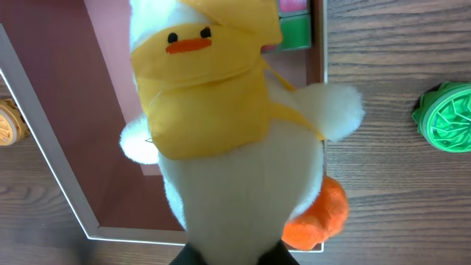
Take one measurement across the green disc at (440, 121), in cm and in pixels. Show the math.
Physical size ≈ 5.0 cm
Endpoints: (440, 84), (440, 149)
Size in the image = 149 − 84 = 65 px
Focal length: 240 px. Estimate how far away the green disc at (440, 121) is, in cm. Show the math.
Depth = focal length × physical size ÷ size in the image = 240 × 5.0 ÷ 65 = 18.5 cm
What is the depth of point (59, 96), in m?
0.179
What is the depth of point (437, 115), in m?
0.175
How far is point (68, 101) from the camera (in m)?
0.186
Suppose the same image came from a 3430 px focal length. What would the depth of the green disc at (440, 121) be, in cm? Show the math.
Depth = focal length × physical size ÷ size in the image = 3430 × 5.0 ÷ 65 = 263.8 cm
